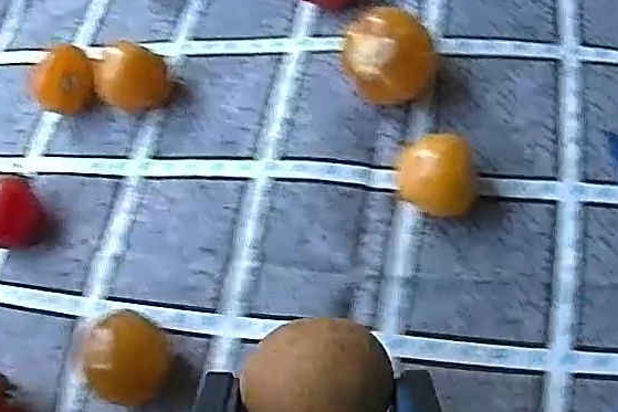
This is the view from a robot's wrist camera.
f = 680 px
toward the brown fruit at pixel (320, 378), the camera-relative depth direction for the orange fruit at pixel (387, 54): closer
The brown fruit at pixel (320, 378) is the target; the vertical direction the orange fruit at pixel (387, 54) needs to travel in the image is down.
